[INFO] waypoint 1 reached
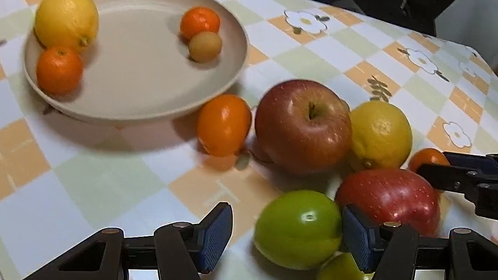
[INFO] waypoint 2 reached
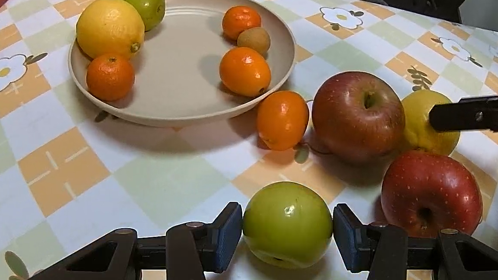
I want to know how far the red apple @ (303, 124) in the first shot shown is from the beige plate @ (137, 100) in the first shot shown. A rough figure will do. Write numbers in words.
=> thirteen centimetres
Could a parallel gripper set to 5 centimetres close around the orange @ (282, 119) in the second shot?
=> yes
